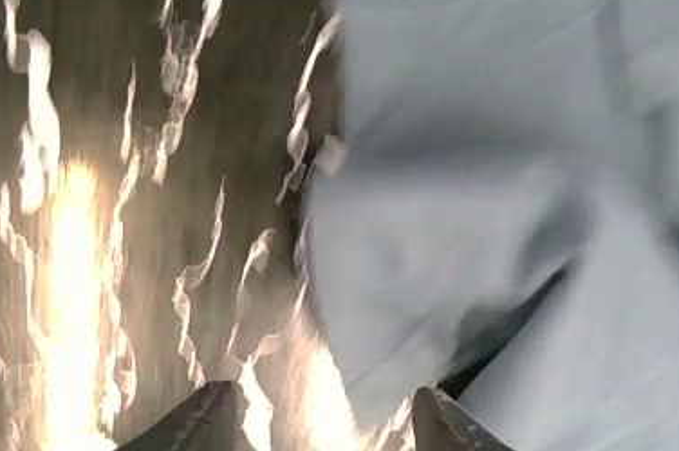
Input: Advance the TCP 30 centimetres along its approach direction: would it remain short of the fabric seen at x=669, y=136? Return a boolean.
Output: False
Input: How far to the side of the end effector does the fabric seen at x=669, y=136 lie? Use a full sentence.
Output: For the fingers to line up with the fabric seen at x=669, y=136, the hand should shift 13.2 centimetres to the right.
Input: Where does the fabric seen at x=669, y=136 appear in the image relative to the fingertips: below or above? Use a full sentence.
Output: In the image, the fabric seen at x=669, y=136 is above the fingertips.
